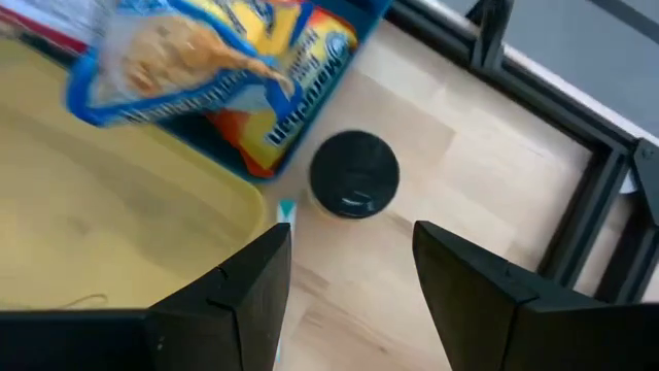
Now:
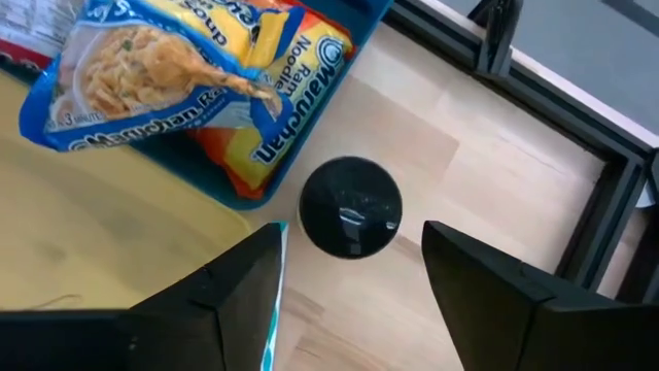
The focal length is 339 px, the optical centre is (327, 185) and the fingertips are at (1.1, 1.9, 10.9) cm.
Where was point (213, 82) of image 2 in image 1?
[236, 65]
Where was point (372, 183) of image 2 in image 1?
[375, 158]
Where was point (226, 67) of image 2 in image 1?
[246, 53]
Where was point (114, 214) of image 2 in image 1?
[136, 192]
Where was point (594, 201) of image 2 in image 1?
[581, 188]
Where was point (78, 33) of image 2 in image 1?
[118, 22]
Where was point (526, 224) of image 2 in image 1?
[518, 209]
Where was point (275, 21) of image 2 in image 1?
[288, 14]
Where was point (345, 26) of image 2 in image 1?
[350, 21]
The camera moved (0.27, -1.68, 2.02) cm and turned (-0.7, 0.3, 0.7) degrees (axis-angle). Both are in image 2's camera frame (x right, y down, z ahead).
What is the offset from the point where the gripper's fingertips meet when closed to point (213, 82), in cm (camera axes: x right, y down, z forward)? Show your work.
In image 1: (236, 65)
Lens distortion: small
Without the rotation = (236, 65) rotated by (0.7, -0.3, -0.7) degrees = (232, 61)
Disparity in y = 61 − 82 = -21 px
Pixels from centre = 61 − 185 = -124 px
Depth = (focal length × move down − pixels from centre × move ahead) ÷ disparity = (339 × (-1.68) − (-124) × 2.02) ÷ (-21) = (-569.52 − (-250.48)) ÷ (-21) = -319.04 ÷ (-21) = 15.2 cm
Right of the camera = (x − centre x) × depth ÷ focal length = (213 − 327) × 15.2 ÷ 339 = -5.1 cm
Down from the camera = (y − centre y) × depth ÷ focal length = (82 − 185) × 15.2 ÷ 339 = -4.6 cm
Offset = (right, down, depth) − fingertips = (-5.1, -4.6, 15.2) − (1.1, 1.9, 10.9) = (-6.2, -6.5, 4.3) cm
Between the fingers? no
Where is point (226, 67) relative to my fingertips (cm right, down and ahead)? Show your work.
In image 1: (246, 53)
Lens distortion: small
Without the rotation = (246, 53) rotated by (0.7, -0.3, -0.7) degrees = (242, 49)
Disparity in y = 49 − 67 = -18 px
Pixels from centre = 49 − 185 = -136 px
Depth = (focal length × move down − pixels from centre × move ahead) ÷ disparity = (339 × (-1.68) − (-136) × 2.02) ÷ (-18) = (-569.52 − (-274.72)) ÷ (-18) = -294.8 ÷ (-18) = 16.4 cm
Right of the camera = (x − centre x) × depth ÷ focal length = (226 − 327) × 16.4 ÷ 339 = -4.9 cm
Down from the camera = (y − centre y) × depth ÷ focal length = (67 − 185) × 16.4 ÷ 339 = -5.7 cm
Offset = (right, down, depth) − fingertips = (-4.9, -5.7, 16.4) − (1.1, 1.9, 10.9) = (-6.0, -7.6, 5.5) cm
Between the fingers? no
